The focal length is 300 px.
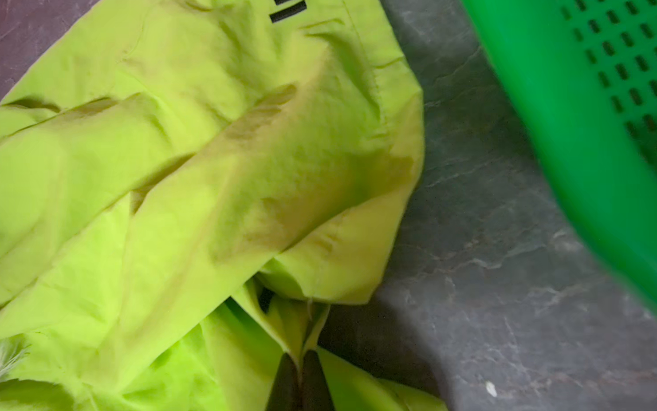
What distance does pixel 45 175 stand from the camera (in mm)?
210

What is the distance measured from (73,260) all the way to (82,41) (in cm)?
17.6

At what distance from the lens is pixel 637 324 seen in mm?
141

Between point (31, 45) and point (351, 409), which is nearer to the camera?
point (351, 409)

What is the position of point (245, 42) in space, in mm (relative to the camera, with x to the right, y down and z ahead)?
(-56, -100, 191)

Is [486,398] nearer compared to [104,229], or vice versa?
[486,398]

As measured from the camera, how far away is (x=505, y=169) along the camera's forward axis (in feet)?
0.524

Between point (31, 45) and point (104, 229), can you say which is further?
point (31, 45)

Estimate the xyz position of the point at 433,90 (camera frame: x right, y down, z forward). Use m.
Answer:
(0.056, -0.060, 0.172)

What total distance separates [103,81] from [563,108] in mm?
291

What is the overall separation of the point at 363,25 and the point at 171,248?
0.164m

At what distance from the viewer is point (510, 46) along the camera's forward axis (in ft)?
0.236

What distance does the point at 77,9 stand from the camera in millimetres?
273

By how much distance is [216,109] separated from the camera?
7.34 inches

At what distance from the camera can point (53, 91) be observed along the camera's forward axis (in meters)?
0.239

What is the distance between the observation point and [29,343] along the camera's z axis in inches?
8.45

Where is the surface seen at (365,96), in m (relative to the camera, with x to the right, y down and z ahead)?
(0.020, -0.057, 0.171)

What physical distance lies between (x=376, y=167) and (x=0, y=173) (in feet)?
0.987

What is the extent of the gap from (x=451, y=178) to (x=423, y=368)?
0.304 ft

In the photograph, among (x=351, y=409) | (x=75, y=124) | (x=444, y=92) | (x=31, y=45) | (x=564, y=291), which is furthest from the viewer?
(x=31, y=45)

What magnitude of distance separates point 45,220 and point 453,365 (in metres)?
0.306

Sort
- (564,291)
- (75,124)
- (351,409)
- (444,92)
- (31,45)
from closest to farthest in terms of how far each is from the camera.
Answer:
(351,409) → (564,291) → (444,92) → (75,124) → (31,45)

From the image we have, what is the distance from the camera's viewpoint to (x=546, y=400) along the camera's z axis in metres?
0.146
